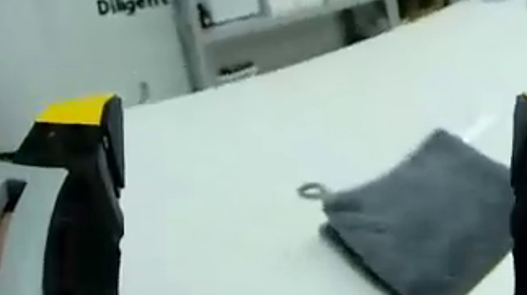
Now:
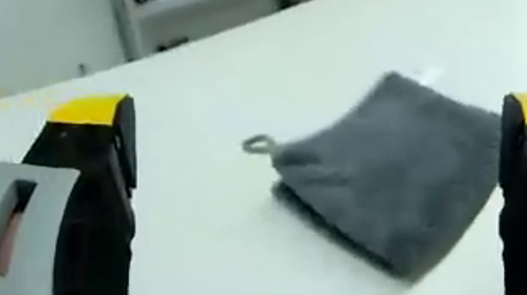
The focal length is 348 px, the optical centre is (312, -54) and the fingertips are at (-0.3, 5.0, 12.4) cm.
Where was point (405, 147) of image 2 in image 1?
[442, 203]
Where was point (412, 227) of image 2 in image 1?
[436, 274]
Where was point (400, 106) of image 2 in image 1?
[446, 161]
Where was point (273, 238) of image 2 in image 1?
[314, 276]
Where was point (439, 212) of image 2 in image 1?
[461, 264]
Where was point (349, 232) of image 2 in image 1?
[380, 272]
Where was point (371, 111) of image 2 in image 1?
[420, 163]
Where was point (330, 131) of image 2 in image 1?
[379, 182]
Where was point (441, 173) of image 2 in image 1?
[468, 228]
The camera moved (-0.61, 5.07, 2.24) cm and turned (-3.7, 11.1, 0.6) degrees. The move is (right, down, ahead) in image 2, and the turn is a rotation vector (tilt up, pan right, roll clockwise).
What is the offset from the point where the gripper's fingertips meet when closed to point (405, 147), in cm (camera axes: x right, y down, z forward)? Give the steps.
Match in image 1: (442, 203)
Lens distortion: too large to triangulate
Depth ≈ 26.0 cm
Right of the camera ≈ 8.1 cm
Down from the camera ≈ 17.6 cm
Offset = (right, down, depth) − fingertips = (8.1, 17.6, 26.0) − (-0.3, 5.0, 12.4) = (8.4, 12.6, 13.6) cm
Would closing now pinch that exact spot? no
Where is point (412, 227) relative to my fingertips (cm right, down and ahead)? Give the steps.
Match in image 1: (436, 274)
Lens distortion: too large to triangulate
Depth ≈ 17.7 cm
Right of the camera ≈ 7.0 cm
Down from the camera ≈ 19.8 cm
Offset = (right, down, depth) − fingertips = (7.0, 19.8, 17.7) − (-0.3, 5.0, 12.4) = (7.3, 14.8, 5.3) cm
Would closing now pinch that exact spot? no
